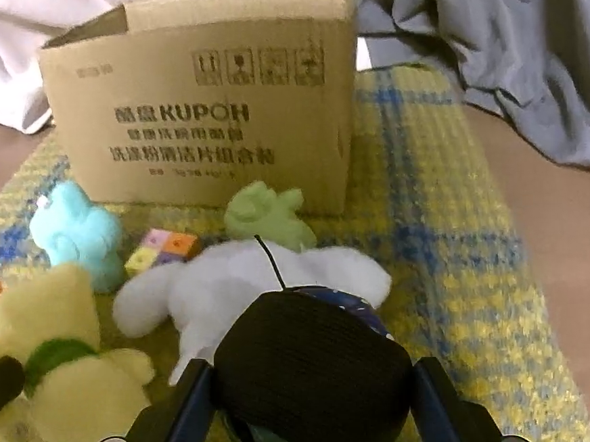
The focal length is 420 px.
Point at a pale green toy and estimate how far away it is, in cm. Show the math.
Position in the image: (258, 211)
Edges: (228, 206), (302, 221)
Apparent size = √((302 − 228)² + (221 − 206)²) = 76 px
Real size ≈ 4.8 cm
Distance from the camera = focal length × real size ÷ apparent size = 420 × 4.8 ÷ 76 = 26.5 cm
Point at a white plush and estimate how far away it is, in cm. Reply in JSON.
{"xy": [206, 293], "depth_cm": 19.0}
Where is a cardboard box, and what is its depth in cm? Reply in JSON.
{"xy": [176, 98], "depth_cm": 25.3}
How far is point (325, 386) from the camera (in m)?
0.100
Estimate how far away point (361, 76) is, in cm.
52.3
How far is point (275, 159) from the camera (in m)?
0.280
